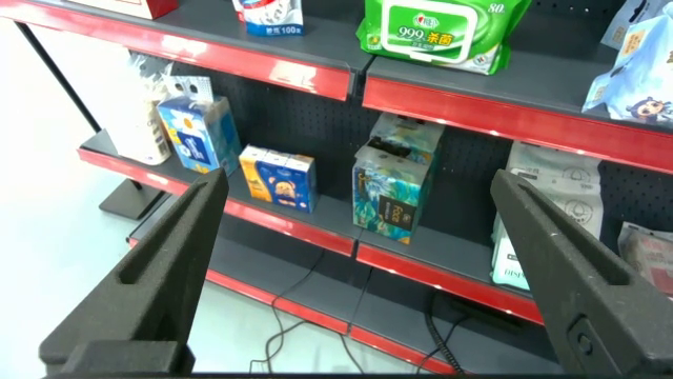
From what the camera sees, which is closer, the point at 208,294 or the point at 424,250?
the point at 424,250

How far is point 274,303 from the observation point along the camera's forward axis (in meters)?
1.017

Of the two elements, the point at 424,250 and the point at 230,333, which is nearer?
the point at 424,250

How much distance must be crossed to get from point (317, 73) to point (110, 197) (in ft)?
4.310

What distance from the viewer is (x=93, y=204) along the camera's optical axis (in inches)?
55.56

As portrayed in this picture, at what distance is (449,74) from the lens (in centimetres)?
45.2

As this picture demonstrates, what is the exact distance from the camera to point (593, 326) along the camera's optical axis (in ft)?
0.243

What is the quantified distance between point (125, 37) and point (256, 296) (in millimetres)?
727

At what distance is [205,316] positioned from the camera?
3.789ft

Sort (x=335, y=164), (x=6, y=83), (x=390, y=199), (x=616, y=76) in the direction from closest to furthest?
(x=616, y=76)
(x=390, y=199)
(x=335, y=164)
(x=6, y=83)

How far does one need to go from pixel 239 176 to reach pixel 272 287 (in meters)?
0.361

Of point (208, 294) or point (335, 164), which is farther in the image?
point (208, 294)

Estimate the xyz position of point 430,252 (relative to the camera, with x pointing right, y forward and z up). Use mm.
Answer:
(189, 719, -117)

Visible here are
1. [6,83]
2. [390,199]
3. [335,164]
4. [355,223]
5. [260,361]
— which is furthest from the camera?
[6,83]

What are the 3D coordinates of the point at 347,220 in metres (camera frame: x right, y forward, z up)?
(0.017, 0.769, -0.055)

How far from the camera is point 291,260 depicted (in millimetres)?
1072

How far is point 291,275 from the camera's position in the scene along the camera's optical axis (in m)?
1.039

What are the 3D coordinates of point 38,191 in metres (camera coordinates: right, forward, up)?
(-1.284, 1.449, 0.022)

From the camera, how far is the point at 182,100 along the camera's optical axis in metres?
0.756

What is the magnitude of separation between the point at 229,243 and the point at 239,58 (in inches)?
28.49

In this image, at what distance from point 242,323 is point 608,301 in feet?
3.934

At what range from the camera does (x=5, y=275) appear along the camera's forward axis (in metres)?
1.202

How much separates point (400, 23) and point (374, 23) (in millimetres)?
35
